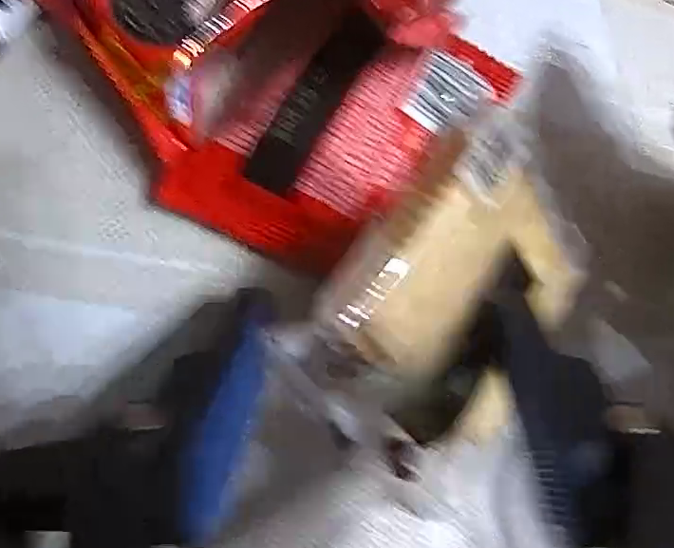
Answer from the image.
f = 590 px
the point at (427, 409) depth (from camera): 105 mm.
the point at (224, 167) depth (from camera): 114 mm.
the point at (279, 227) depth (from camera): 116 mm.
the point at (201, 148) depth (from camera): 114 mm.
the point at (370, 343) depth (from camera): 99 mm.
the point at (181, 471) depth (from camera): 69 mm.
